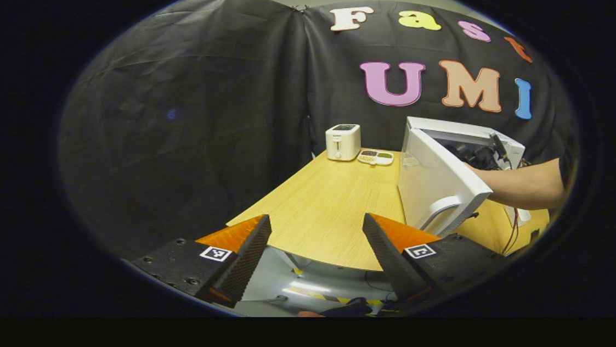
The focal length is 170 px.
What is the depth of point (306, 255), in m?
0.303
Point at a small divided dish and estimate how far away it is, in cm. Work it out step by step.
Location: (375, 158)
Edges: (357, 156), (393, 158)
Span in the image = √((393 − 357)² + (158 − 156)²) = 36 px
Real span ≈ 17.1 cm
Depth = focal length × real span ÷ span in the image = 170 × 17.1 ÷ 36 = 80.8 cm
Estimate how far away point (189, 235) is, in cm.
52.2
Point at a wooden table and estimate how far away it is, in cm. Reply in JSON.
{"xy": [326, 210], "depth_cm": 45.4}
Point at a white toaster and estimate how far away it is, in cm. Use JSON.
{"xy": [342, 141], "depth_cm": 72.8}
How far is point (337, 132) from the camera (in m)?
0.734
